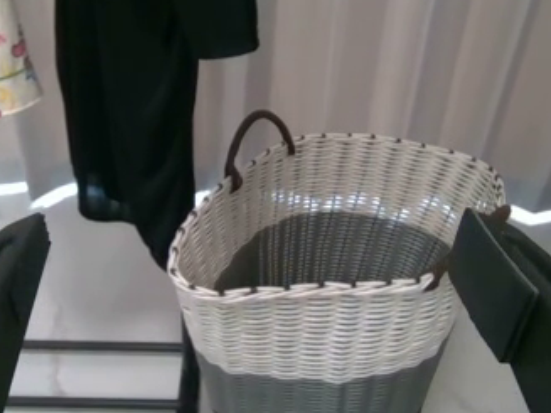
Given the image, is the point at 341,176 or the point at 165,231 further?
the point at 341,176

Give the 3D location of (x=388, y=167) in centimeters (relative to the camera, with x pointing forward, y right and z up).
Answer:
(90.9, 18.0, 6.2)

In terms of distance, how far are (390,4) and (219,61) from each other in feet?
1.26

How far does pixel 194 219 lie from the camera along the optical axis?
65.5cm

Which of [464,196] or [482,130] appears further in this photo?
[482,130]

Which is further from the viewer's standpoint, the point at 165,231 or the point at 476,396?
the point at 476,396

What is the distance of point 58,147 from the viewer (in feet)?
4.43

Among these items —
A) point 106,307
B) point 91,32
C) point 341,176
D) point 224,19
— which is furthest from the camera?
point 106,307

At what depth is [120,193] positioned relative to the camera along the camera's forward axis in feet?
2.50

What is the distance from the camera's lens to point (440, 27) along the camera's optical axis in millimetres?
1251

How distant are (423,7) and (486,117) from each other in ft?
1.04

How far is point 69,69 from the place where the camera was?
64.7 centimetres

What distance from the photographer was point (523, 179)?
146.1 cm

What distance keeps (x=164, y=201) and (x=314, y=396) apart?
31.6 centimetres

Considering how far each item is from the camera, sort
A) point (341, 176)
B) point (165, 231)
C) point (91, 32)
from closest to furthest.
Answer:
point (91, 32) < point (165, 231) < point (341, 176)

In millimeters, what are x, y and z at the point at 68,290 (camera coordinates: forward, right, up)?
(1153, -457, -185)

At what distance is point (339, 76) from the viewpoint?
1305 millimetres

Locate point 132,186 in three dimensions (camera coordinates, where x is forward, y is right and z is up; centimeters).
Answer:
(71.9, -19.2, 2.8)

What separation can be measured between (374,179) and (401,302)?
1.184 ft

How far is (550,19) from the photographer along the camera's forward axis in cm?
125.6

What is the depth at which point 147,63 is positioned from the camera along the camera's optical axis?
2.003 feet

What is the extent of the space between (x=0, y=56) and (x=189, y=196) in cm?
30.3

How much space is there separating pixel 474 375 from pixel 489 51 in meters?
0.71
